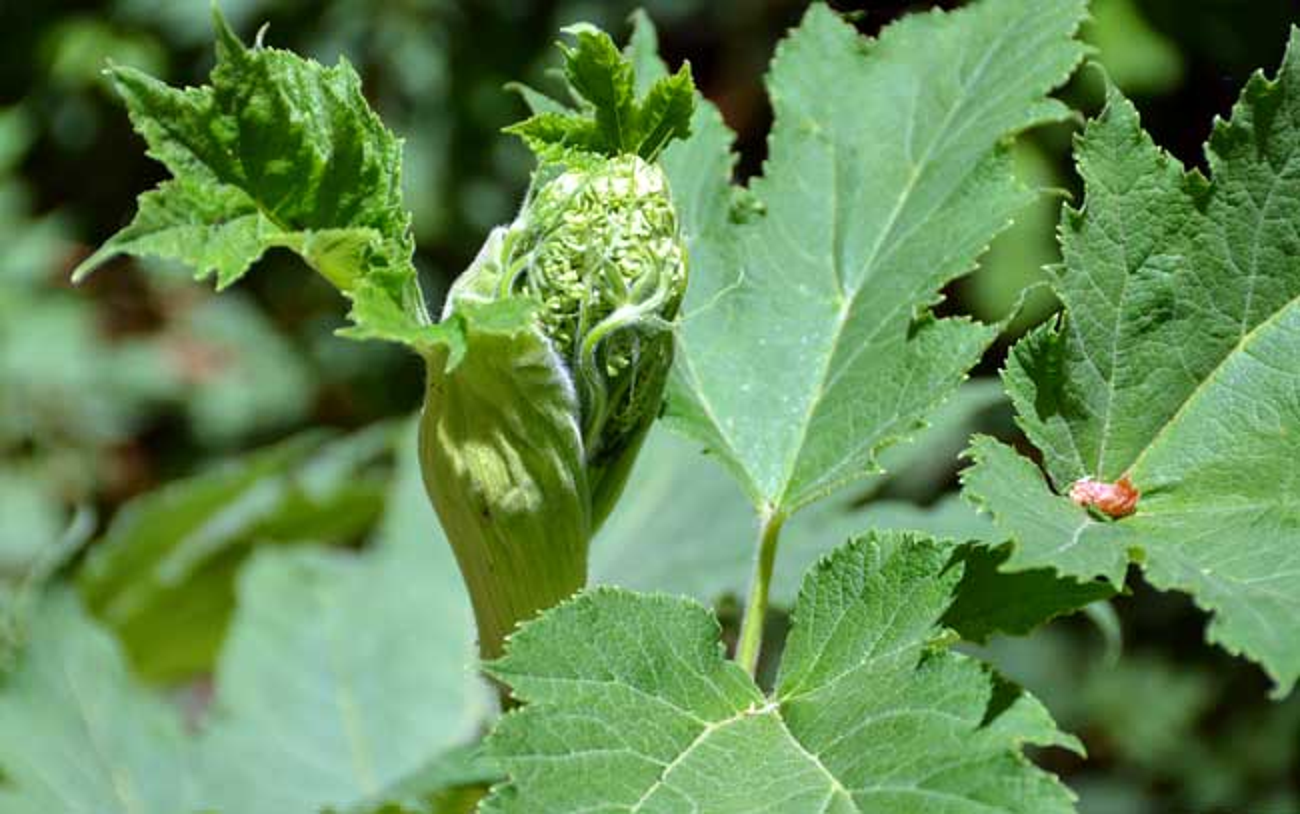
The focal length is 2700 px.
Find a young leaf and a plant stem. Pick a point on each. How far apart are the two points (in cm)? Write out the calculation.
Young leaf: at (275, 181), depth ≈ 58.9 cm
Plant stem: at (759, 593), depth ≈ 67.0 cm
Offset across the image ≈ 14.5 cm
Depth offset = 67.0 - 58.9 = 8.1 cm
Straight-line distance = √(offset across the image² + depth offset²) = √(14.5² + 8.1²) = 16.6 cm
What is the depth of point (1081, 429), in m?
0.623
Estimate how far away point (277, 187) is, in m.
0.590
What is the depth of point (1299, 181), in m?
0.613
